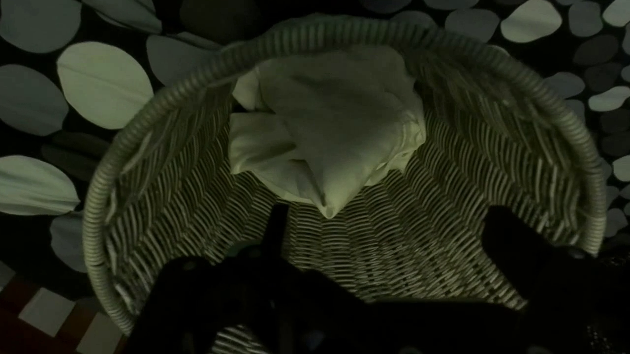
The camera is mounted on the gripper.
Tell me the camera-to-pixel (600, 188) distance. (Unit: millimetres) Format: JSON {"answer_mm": 167}
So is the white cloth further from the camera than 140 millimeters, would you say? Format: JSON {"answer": true}
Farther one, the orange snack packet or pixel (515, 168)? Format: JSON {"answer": null}
